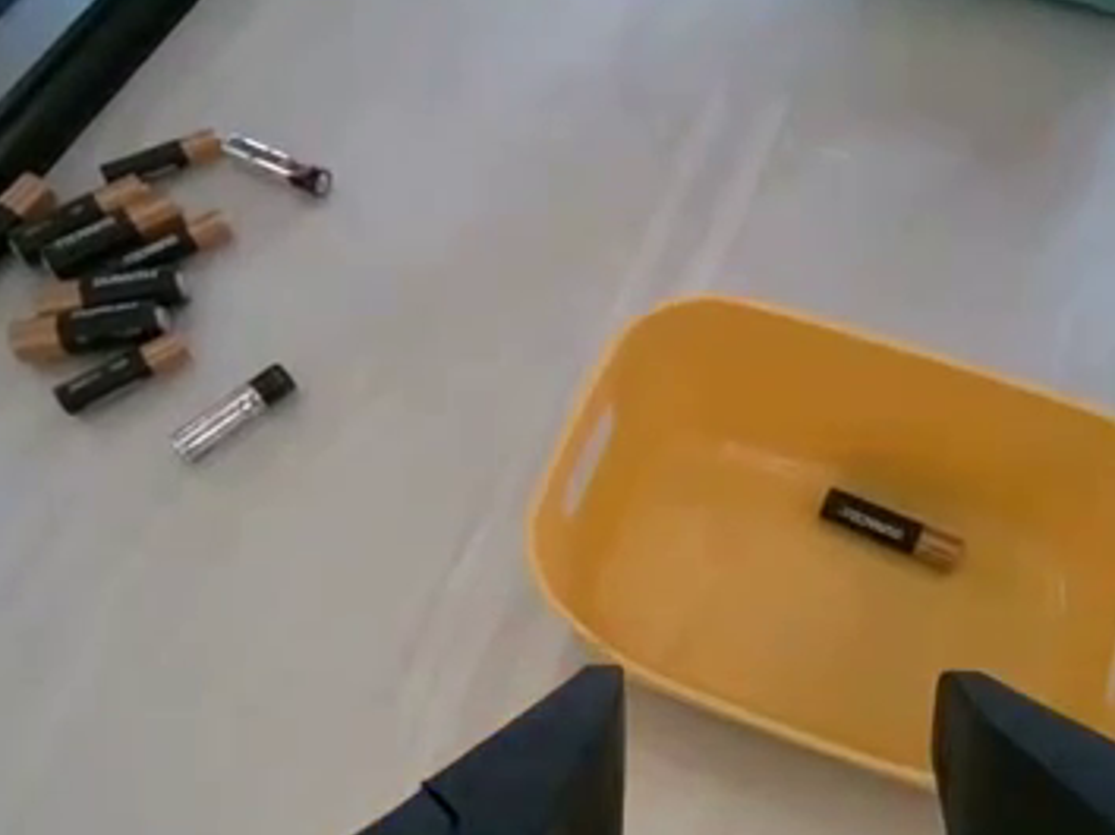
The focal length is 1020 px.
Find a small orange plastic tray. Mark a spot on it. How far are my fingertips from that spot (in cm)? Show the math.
Where the fingertips would meet: pixel (752, 718), depth: about 11.0 cm
Small orange plastic tray: pixel (792, 625), depth: about 29.8 cm
Ahead = object depth - fingertip depth = 29.8 - 11.0 = 18.8 cm
Right of the fingertips: about 2.9 cm
Down from the fingertips: about 0.6 cm
Distance = sqrt(ahead^2 + right^2 + down^2) = sqrt(18.8^2 + 2.9^2 + 0.6^2) = 19.0 cm
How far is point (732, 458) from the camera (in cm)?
32.2
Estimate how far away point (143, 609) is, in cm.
30.5
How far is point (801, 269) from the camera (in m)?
0.363
